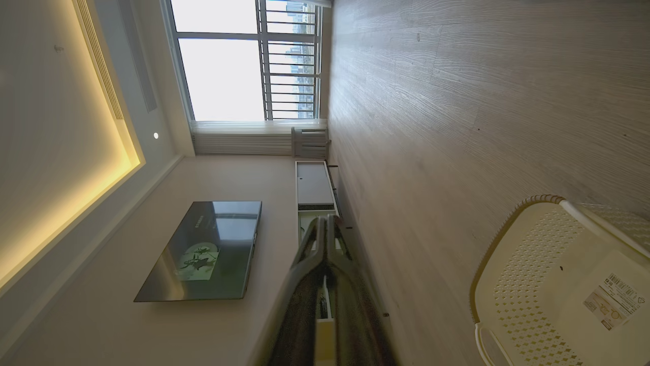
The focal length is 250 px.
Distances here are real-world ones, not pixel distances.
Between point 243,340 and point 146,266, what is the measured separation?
46.82 inches

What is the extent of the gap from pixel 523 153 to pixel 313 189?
5.932 ft

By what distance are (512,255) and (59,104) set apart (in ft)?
11.549

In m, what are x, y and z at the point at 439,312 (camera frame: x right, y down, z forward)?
(0.413, 0.473, 0.884)

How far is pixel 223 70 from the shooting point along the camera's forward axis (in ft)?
12.843

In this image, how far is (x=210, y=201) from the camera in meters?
2.761

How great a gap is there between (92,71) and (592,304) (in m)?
4.039

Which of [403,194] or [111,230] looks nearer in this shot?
[403,194]

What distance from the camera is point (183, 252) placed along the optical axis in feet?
6.932

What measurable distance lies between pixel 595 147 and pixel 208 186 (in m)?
3.426

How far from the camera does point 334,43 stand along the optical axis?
292.4 cm

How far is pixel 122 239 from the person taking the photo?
2409 millimetres

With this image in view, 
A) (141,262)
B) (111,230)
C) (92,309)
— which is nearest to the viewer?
(92,309)

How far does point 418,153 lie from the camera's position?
1.012 m

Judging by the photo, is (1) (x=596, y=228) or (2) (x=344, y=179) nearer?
(1) (x=596, y=228)

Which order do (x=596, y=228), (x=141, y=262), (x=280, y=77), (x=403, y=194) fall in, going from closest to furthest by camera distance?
(x=596, y=228) < (x=403, y=194) < (x=141, y=262) < (x=280, y=77)

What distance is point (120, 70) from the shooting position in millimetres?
3017

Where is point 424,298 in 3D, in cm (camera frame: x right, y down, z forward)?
(40.2, 46.6, 98.7)

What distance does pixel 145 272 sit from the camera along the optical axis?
2.056 meters

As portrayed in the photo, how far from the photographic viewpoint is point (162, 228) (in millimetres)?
2531

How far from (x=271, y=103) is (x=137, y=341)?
3.439m

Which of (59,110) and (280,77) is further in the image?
(280,77)

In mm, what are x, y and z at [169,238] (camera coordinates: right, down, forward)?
(-1495, 555, 2406)
